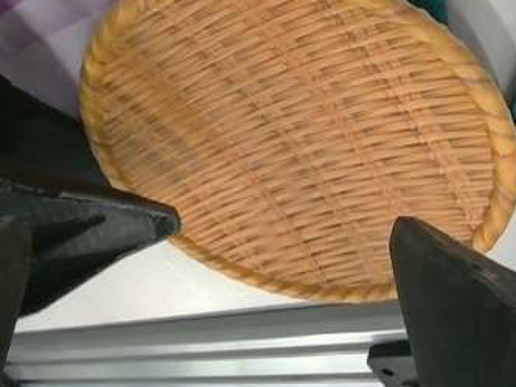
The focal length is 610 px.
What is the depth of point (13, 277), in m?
0.137
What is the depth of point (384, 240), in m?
0.264
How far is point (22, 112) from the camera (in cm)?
26.8
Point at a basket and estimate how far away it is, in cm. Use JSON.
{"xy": [280, 100], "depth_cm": 23.8}
